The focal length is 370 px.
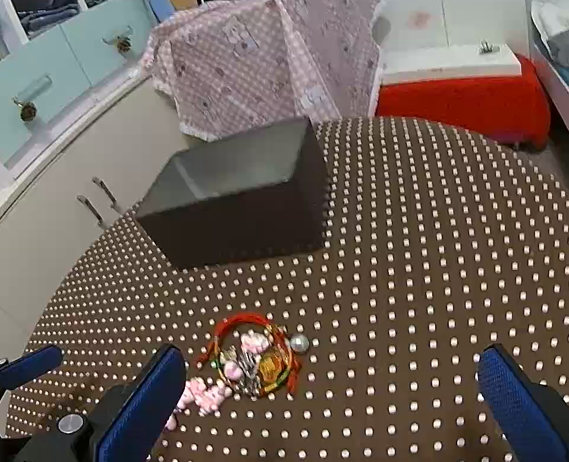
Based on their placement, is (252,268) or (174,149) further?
(174,149)

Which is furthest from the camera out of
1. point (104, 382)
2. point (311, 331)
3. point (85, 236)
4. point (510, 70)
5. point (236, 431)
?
point (510, 70)

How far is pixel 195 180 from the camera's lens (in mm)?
280

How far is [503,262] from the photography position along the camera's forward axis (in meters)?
0.204

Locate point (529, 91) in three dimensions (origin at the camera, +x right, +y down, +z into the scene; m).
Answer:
(0.858, -0.520, 1.035)

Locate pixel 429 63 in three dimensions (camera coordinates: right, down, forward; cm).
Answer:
(53.8, -65.5, 123.0)

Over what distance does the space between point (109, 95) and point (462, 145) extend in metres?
0.992

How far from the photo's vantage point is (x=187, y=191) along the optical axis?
27.1 cm

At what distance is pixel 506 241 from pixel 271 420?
0.189 m

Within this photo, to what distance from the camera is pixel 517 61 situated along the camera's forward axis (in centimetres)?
103.9

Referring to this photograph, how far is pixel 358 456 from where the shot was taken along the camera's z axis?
0.156 meters

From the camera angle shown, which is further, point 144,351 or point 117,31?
point 117,31

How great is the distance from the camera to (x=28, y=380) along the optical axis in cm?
19.7

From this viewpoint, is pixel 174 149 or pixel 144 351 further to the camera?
pixel 174 149

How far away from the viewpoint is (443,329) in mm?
190

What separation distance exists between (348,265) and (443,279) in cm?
6.7

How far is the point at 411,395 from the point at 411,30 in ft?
5.227

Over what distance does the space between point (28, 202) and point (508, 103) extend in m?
1.511

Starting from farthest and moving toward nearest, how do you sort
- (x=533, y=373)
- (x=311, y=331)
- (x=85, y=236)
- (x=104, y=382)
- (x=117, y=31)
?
(x=117, y=31)
(x=85, y=236)
(x=104, y=382)
(x=311, y=331)
(x=533, y=373)

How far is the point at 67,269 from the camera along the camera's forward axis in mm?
783

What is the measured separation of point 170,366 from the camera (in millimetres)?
99

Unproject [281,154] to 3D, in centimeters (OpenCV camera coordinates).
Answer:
(-0.3, -5.4, 25.8)

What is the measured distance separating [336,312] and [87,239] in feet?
2.677
